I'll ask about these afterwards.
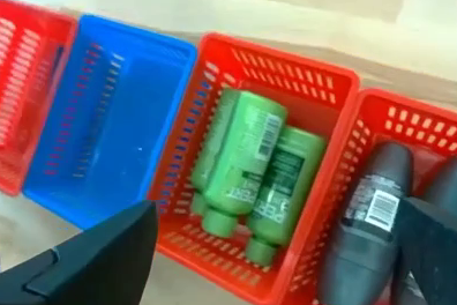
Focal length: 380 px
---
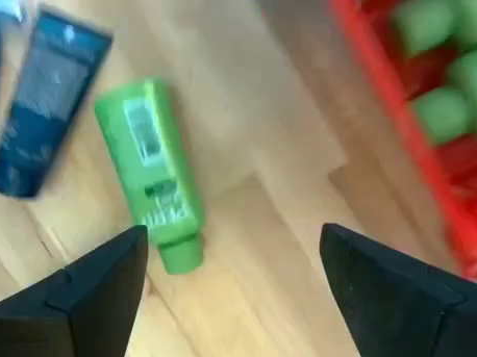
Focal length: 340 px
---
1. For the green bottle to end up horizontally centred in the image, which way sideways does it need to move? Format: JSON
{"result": "right"}
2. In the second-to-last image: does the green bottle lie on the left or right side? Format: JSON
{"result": "right"}
